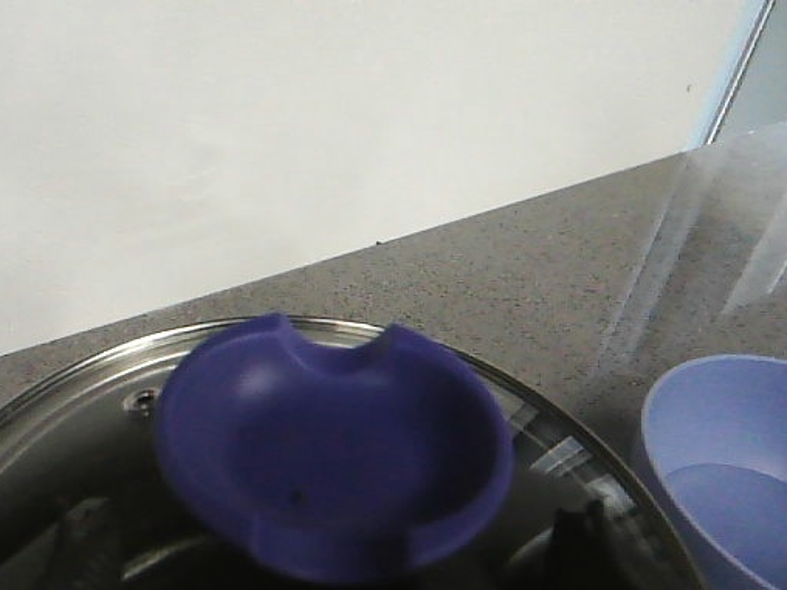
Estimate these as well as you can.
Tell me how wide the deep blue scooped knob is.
approx. 59 millimeters
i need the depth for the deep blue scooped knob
approx. 136 millimeters
